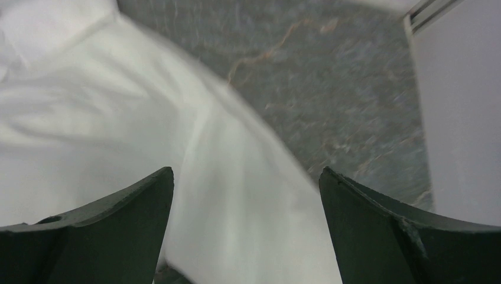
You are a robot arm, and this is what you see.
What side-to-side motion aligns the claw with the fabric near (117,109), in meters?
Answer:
0.13 m left.
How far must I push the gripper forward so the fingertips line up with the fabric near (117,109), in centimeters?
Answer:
10 cm.
